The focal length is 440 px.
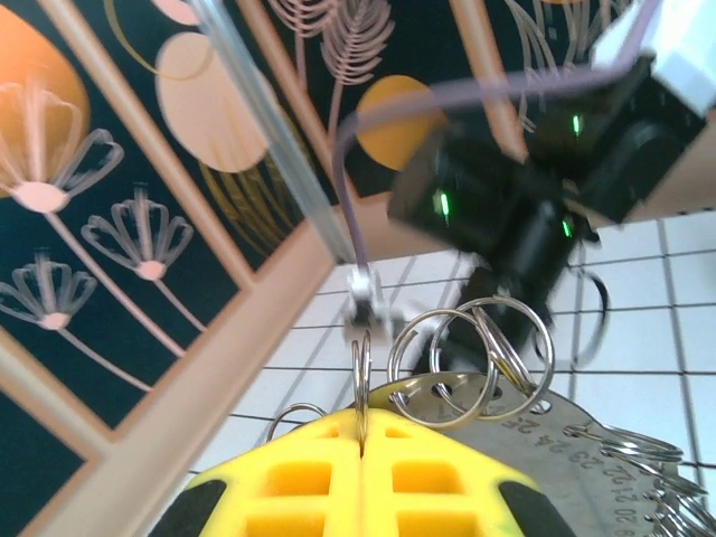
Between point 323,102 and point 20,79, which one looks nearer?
point 20,79

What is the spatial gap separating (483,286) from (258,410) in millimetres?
503

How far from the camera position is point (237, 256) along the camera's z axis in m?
0.811

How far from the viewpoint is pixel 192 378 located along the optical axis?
2.320 ft

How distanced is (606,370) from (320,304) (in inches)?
20.56

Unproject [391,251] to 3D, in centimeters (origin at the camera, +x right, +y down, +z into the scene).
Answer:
(7.8, -4.4, 98.4)

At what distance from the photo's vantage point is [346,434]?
3.12 inches

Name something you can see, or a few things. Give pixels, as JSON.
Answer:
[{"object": "thin metal ring", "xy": [360, 364]}]

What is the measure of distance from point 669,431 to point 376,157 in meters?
0.644

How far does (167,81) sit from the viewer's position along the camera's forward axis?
0.729 meters

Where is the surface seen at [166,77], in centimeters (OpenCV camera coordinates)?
(-31.5, -32.0, 72.8)

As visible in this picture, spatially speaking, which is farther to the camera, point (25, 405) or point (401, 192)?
point (25, 405)

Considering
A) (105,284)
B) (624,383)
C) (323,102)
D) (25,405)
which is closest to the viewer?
(624,383)

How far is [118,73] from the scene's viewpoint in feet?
2.166

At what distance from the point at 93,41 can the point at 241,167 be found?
29.6cm

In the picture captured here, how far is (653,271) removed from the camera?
559 mm

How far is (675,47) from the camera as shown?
226 mm

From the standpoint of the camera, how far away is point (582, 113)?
0.838ft
